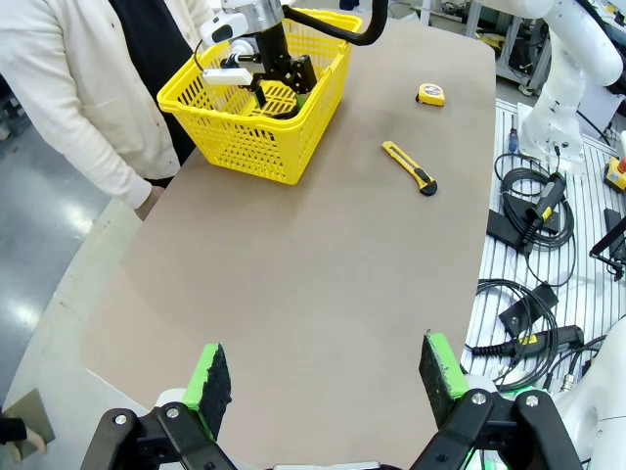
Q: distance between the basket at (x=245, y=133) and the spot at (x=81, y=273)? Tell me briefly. Around 1545 millimetres, point to point.
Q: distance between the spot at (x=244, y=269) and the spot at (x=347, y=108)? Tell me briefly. Around 420 millimetres, point to point.
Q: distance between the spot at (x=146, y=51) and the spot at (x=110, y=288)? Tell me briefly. Around 452 millimetres, point to point.
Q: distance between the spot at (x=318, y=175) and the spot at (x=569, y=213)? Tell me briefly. Around 656 millimetres, point to point.
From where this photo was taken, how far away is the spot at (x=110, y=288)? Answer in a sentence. Its depth is about 558 millimetres.
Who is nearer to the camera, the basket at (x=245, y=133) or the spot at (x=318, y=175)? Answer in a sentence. That's the basket at (x=245, y=133).
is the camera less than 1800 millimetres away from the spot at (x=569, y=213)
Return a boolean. true
